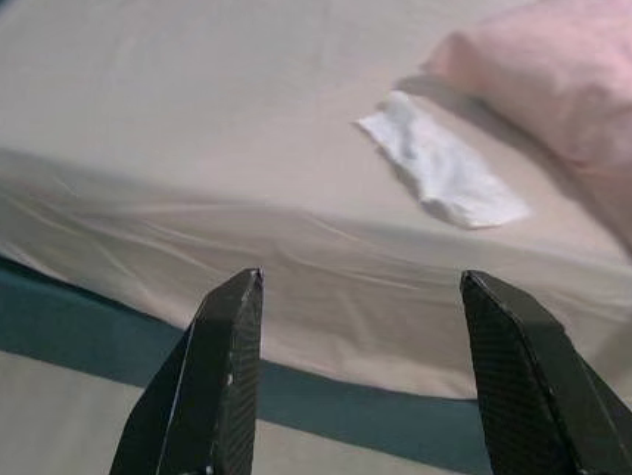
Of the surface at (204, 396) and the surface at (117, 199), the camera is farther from the surface at (117, 199).
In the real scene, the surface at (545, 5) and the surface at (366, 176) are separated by 11 in, point to point.
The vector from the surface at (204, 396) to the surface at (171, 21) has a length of 32 in.
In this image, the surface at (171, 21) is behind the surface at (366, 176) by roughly 7 in.
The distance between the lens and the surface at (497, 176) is 24 in.
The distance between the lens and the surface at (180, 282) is 26 in.
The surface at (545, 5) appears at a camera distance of 25 in.
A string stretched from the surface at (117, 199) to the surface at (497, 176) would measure 15 in.
